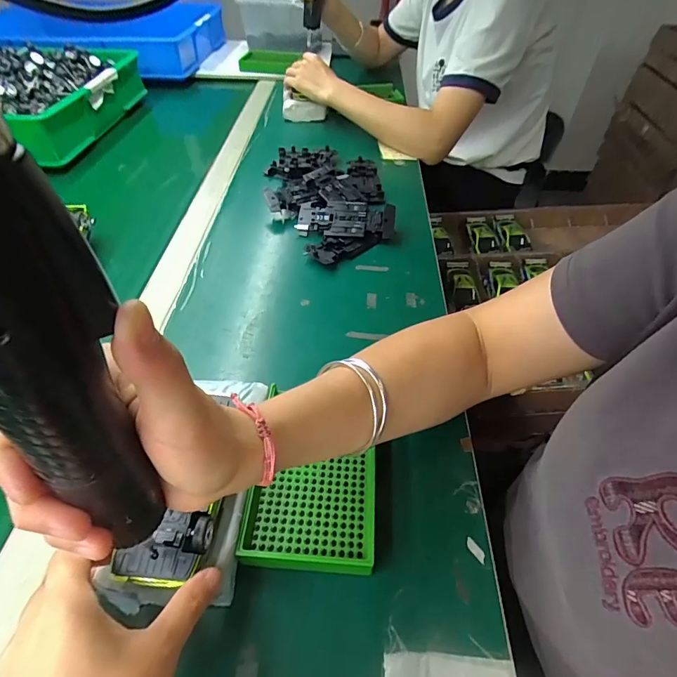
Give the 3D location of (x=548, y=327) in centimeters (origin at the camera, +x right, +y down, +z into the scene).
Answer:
(14.1, -0.7, 28.0)

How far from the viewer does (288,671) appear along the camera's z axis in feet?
0.821

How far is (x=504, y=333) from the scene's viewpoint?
0.298 metres

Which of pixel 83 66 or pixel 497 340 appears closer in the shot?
pixel 497 340

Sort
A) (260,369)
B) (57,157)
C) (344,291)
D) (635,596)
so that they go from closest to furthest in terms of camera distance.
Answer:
(635,596) → (260,369) → (344,291) → (57,157)

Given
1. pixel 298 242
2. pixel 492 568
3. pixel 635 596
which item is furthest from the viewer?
pixel 298 242

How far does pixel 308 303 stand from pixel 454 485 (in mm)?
240

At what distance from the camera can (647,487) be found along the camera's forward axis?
0.197 metres

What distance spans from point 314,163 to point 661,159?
1036 millimetres

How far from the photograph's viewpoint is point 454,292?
0.713m

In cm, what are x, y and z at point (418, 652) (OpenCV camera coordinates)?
(4.9, 19.3, 25.6)

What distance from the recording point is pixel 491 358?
31.0 centimetres

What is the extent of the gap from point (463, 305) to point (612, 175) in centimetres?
99.5

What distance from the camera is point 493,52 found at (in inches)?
25.18

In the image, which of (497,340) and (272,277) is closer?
(497,340)

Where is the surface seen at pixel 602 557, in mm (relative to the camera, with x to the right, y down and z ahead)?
(128, 107, 202)

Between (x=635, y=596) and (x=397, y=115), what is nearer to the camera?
(x=635, y=596)

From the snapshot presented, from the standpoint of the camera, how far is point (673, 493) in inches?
7.51

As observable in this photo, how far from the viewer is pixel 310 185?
0.577 m

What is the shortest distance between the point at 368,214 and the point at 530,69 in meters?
0.474

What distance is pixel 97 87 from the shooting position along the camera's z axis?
0.726 meters

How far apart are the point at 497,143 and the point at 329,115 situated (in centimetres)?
33.2

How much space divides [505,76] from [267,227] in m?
0.465
